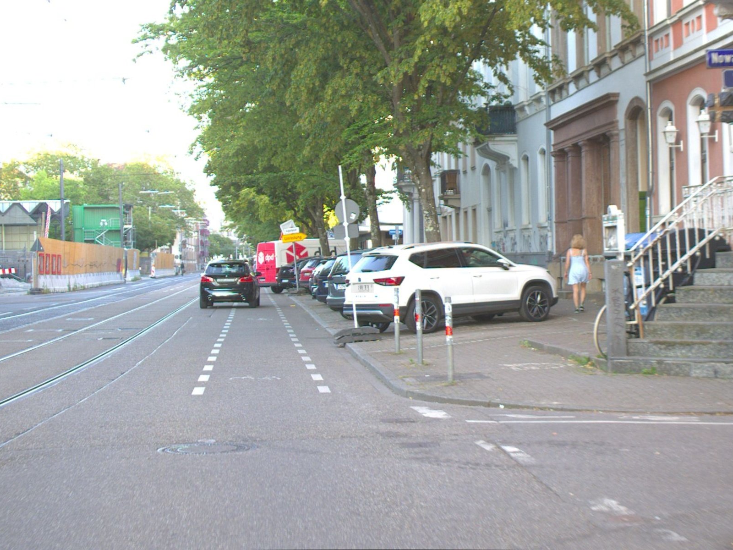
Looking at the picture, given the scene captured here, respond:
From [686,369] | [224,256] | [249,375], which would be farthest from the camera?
[224,256]

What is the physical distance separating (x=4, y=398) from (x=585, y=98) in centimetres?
2582

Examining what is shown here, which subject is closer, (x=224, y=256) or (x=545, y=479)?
(x=545, y=479)

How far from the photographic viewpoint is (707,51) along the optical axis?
1121 inches

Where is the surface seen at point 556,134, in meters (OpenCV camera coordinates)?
(5.34, -3.92, 44.10)

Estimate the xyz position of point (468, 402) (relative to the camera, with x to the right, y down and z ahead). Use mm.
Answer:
(1006, 1245, 15471)

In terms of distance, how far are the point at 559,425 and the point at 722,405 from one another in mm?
2258

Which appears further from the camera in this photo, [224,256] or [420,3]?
[224,256]

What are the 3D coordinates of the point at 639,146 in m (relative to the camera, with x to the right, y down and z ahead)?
(6.00, -2.80, 34.44)

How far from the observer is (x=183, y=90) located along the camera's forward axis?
48.0 meters

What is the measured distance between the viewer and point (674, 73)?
101ft

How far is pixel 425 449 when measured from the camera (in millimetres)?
12207

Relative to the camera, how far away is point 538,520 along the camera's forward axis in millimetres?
8801

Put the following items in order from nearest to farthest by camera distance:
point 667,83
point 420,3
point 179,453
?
point 179,453 → point 420,3 → point 667,83

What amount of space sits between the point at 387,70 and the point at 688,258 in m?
12.8

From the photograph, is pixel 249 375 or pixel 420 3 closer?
pixel 249 375

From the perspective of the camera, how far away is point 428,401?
52.8 feet

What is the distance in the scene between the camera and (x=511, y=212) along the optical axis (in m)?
52.8

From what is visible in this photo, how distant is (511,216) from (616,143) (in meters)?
14.8

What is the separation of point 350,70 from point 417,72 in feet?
17.7

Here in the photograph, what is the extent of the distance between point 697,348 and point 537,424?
4.10m

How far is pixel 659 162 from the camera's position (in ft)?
112

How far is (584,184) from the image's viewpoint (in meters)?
40.1
